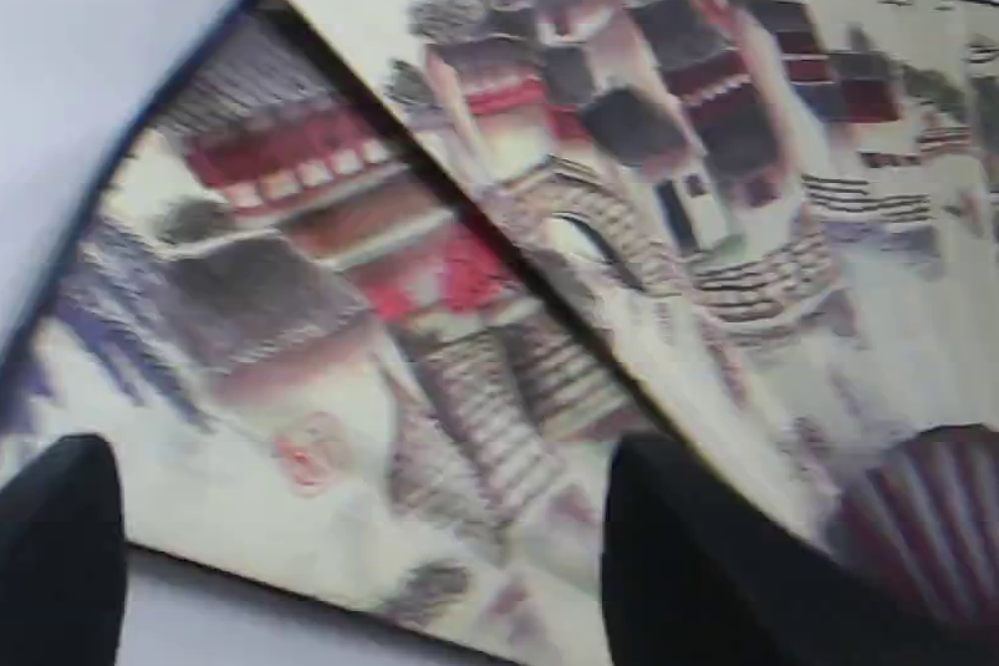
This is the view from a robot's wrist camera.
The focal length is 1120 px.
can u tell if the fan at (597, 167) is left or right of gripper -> right
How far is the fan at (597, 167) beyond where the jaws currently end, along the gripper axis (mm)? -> approximately 186 mm
